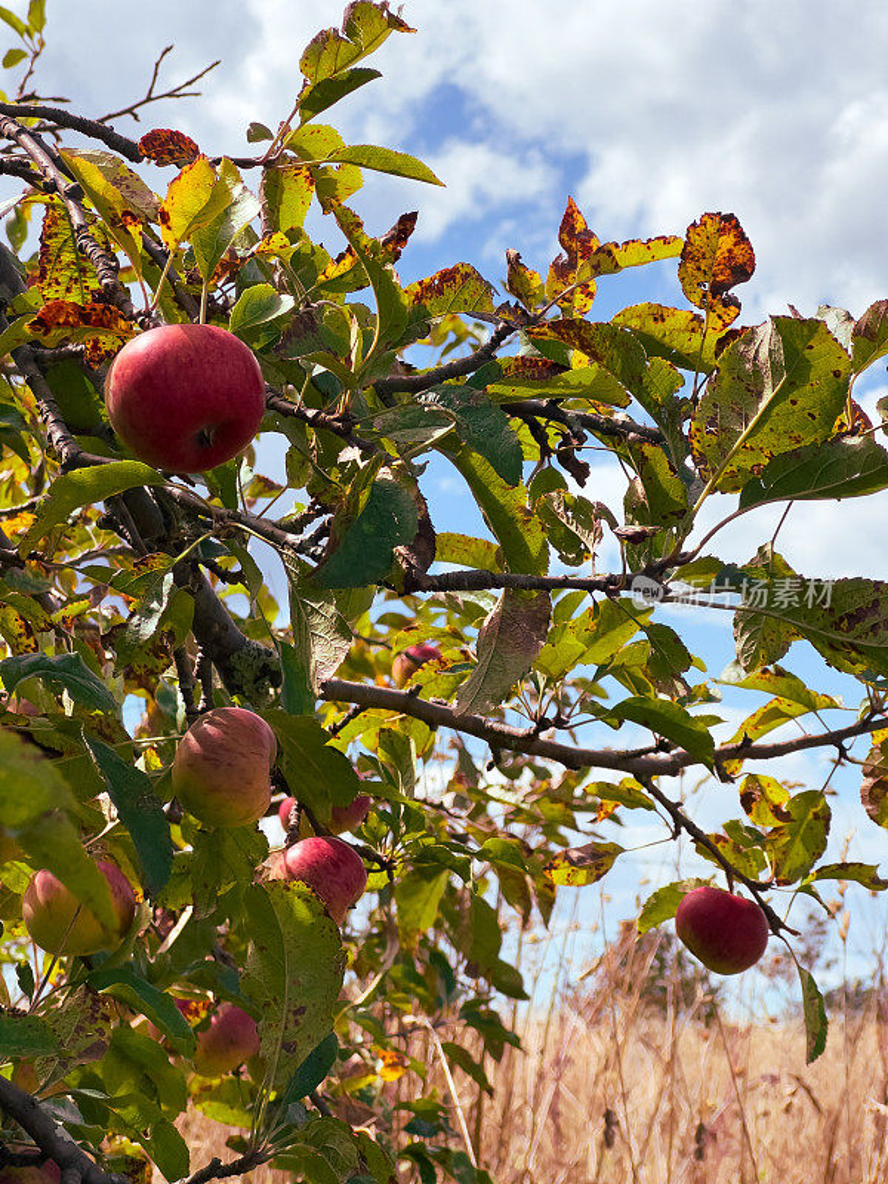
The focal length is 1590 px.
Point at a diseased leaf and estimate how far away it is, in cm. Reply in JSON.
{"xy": [768, 400], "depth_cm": 72.3}
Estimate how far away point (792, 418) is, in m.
0.73
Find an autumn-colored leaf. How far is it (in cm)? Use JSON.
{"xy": [715, 267], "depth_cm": 76.7}
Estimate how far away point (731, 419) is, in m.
0.74
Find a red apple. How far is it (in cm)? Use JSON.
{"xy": [185, 397], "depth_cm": 66.9}
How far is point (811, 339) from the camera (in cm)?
71.6
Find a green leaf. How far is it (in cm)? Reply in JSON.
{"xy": [290, 973], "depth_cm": 74.5}
